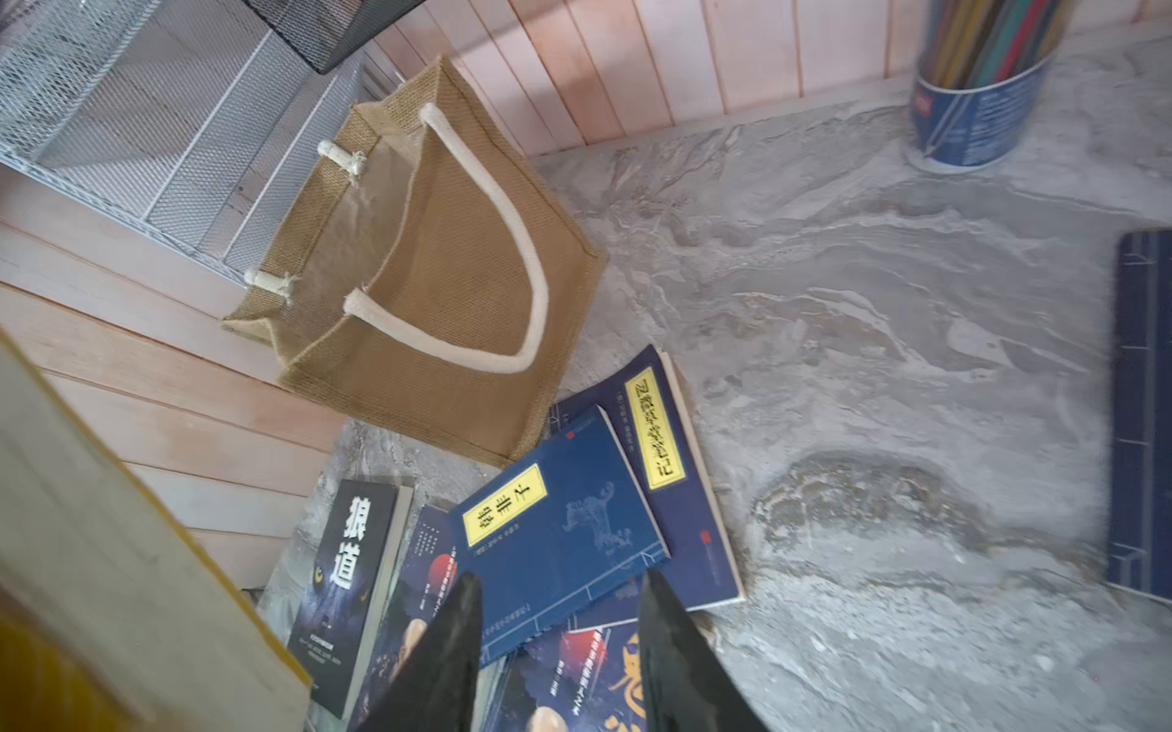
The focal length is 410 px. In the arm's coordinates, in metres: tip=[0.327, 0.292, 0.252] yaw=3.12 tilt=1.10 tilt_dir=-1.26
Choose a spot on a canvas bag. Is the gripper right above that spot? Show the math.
Canvas bag: pixel (409, 247)
Where the gripper would land: (766, 615)
Offset right in the image ≈ -0.130 m
Offset up in the image ≈ 0.188 m
Image right, in the arm's axes = (cos(yaw), sin(yaw)) = (cos(3.12), sin(3.12)) = (-1.000, 0.022)
Image up, in the arm's axes = (-sin(yaw), cos(yaw)) = (-0.022, -1.000)
Move = offset right × image right + offset up × image up = -0.130 × (-1.000, 0.022) + 0.188 × (-0.022, -1.000) = (0.126, -0.191) m
Target = tip + move = (0.327, 0.292) + (0.126, -0.191) = (0.453, 0.101) m
Distance to move = √(0.126² + (-0.191)²) = 0.229 m
Lined up (within 0.02 m)? 0.229 ≥ 0.02, so no
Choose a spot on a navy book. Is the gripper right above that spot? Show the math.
Navy book: pixel (641, 398)
Where the gripper would land: (766, 615)
Offset right in the image ≈ -0.063 m
Offset up in the image ≈ 0.155 m
Image right, in the arm's axes = (cos(yaw), sin(yaw)) = (cos(3.12), sin(3.12)) = (-1.000, 0.022)
Image up, in the arm's axes = (-sin(yaw), cos(yaw)) = (-0.022, -1.000)
Move = offset right × image right + offset up × image up = -0.063 × (-1.000, 0.022) + 0.155 × (-0.022, -1.000) = (0.060, -0.156) m
Target = tip + move = (0.327, 0.292) + (0.060, -0.156) = (0.387, 0.136) m
Distance to move = √(0.060² + (-0.156)²) = 0.167 m
Lined up (within 0.02 m)? 0.167 ≥ 0.02, so no
